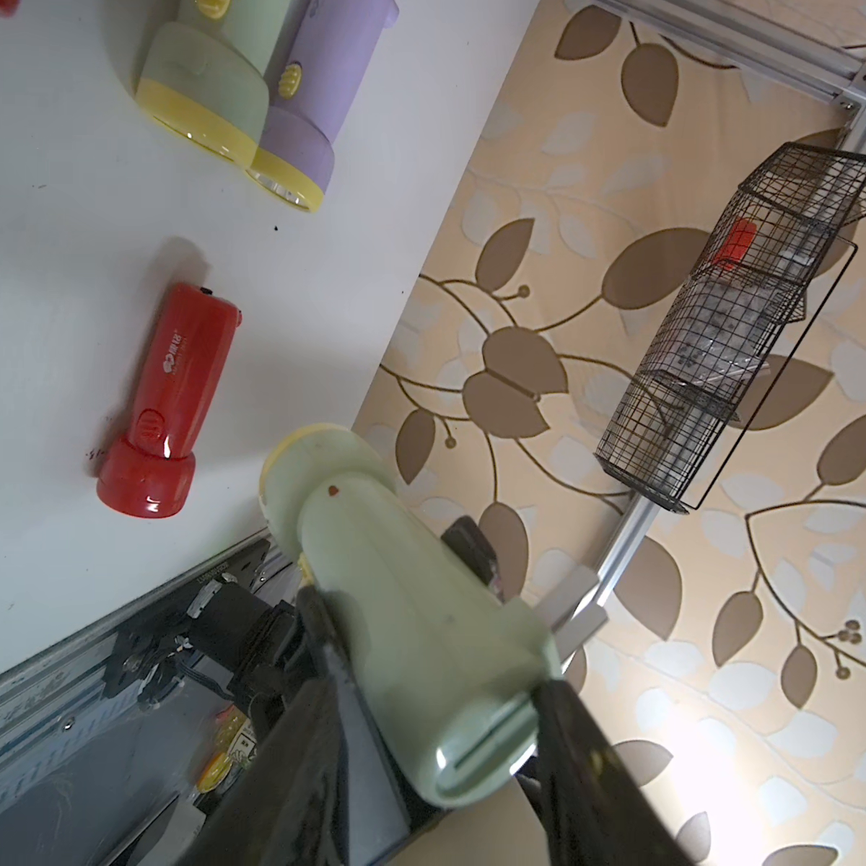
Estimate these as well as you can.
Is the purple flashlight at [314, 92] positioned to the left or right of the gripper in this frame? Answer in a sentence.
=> For alignment with the purple flashlight at [314, 92], the direction of travel is left.
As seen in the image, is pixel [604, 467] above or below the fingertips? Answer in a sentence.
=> In the image, pixel [604, 467] is above the fingertips.
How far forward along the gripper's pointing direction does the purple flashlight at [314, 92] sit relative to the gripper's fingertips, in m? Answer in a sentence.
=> Along the tool axis, the purple flashlight at [314, 92] sits beyond the tool tip by 0.235 metres.
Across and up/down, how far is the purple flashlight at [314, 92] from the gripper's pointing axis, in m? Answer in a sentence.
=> It's 0.065 metres left and 0.123 metres up in the gripper's frame.
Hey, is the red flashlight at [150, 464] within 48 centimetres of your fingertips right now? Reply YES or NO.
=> YES.
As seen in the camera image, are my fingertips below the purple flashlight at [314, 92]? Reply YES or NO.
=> YES.
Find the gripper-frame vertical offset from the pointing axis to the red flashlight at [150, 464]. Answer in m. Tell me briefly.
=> You'd move 0.045 metres down.
